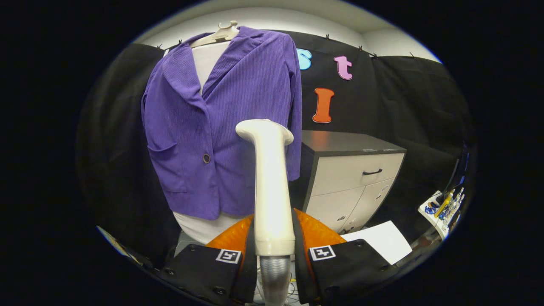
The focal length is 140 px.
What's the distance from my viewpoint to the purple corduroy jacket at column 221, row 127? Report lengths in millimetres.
288 millimetres

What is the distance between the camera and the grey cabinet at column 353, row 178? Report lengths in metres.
0.436 metres

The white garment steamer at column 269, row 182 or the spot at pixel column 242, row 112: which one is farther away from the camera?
the spot at pixel column 242, row 112

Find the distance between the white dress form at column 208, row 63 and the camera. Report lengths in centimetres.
24.7 centimetres

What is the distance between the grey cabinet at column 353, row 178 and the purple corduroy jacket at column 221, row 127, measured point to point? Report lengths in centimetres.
45.3 centimetres

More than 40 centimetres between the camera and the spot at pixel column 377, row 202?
yes

